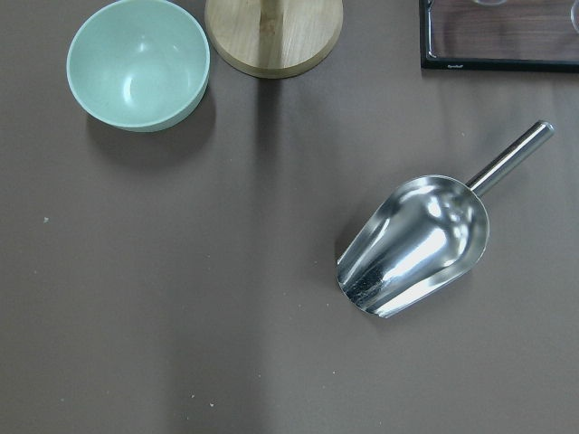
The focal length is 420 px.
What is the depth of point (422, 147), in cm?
43.8
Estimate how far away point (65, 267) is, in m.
0.416
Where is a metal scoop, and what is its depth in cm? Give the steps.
Position in the image: (425, 237)
Opposite edges: (427, 175), (478, 260)
Apparent size = sqrt((478 - 427)**2 + (260 - 175)**2) = 99 px
True size ~ 8.9 cm
Depth = focal length * true size / apparent size = 420 * 8.9 / 99 = 37.8 cm
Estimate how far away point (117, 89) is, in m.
0.435
